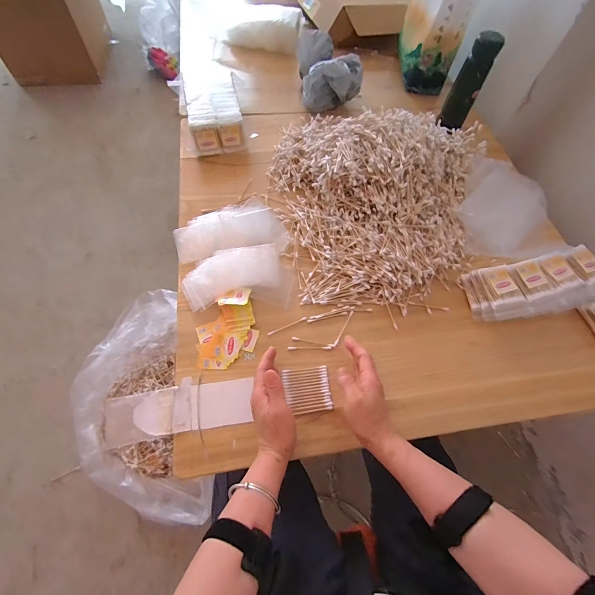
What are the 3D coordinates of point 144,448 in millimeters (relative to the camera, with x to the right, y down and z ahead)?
(-386, 381, 792)

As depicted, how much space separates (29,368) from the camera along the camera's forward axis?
1035 millimetres

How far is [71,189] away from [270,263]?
132.3cm

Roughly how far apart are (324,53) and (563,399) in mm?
875

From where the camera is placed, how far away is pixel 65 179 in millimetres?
1403

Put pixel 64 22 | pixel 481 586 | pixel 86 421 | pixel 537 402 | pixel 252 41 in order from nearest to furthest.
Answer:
pixel 481 586 → pixel 537 402 → pixel 86 421 → pixel 252 41 → pixel 64 22

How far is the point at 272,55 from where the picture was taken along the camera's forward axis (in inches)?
35.67

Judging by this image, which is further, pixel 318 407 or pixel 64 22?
pixel 64 22

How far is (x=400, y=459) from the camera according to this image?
1.178ft

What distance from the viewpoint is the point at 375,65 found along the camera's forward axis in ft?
2.966

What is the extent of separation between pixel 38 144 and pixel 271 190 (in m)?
1.594

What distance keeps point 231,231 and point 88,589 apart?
100.9cm

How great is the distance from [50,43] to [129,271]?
1.357 meters

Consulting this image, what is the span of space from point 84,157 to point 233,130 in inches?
48.47

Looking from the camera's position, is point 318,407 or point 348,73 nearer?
point 318,407

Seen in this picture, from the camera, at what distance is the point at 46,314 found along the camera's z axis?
3.611ft

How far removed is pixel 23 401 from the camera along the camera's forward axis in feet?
3.328

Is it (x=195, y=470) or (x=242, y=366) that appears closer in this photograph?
(x=195, y=470)

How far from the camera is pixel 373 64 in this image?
2.966ft

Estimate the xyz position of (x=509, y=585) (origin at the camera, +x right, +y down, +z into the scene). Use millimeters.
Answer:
(185, 252, 274)

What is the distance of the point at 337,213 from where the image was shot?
605 mm

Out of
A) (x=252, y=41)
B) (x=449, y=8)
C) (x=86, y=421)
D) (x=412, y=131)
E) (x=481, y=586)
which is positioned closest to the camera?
(x=481, y=586)

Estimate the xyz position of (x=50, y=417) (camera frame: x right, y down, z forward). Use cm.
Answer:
(-77.2, 37.5, 98.1)
